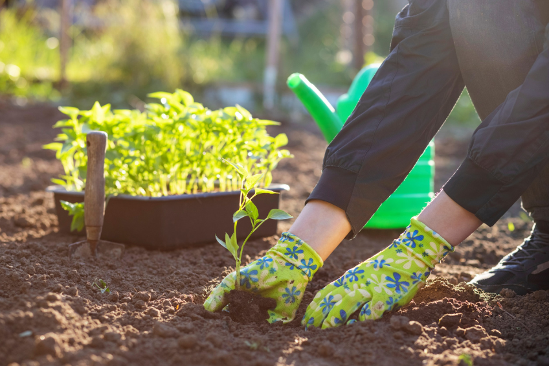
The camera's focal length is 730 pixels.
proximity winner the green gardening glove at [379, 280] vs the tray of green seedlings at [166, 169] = green gardening glove
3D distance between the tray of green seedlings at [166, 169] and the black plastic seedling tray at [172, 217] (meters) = 0.089
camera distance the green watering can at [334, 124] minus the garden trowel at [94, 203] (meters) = 0.168
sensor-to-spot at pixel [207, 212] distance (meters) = 1.188
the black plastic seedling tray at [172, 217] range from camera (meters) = 1.170
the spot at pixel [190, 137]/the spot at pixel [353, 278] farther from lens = spot at pixel [190, 137]
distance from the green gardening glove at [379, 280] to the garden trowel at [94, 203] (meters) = 0.448
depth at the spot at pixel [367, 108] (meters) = 1.020
